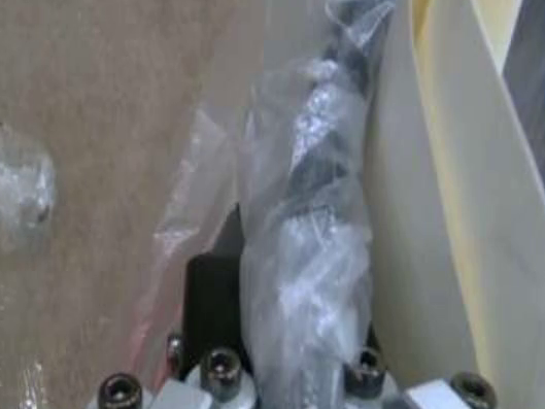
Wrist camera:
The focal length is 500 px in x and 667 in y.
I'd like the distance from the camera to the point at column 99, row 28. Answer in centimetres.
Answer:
64.8 cm
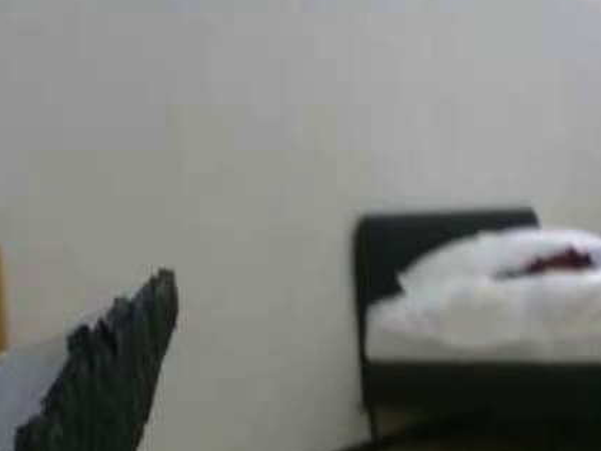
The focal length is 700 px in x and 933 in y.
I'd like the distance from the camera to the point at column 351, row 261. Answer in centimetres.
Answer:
310.4 cm
